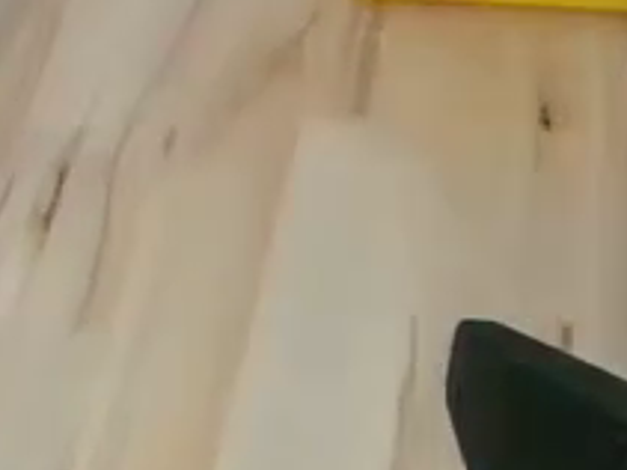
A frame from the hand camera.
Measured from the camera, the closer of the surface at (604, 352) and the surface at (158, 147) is the surface at (604, 352).
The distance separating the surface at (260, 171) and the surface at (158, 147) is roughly 40 millimeters.
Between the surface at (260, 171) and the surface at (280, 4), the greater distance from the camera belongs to the surface at (280, 4).
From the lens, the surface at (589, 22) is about 320 millimeters away.
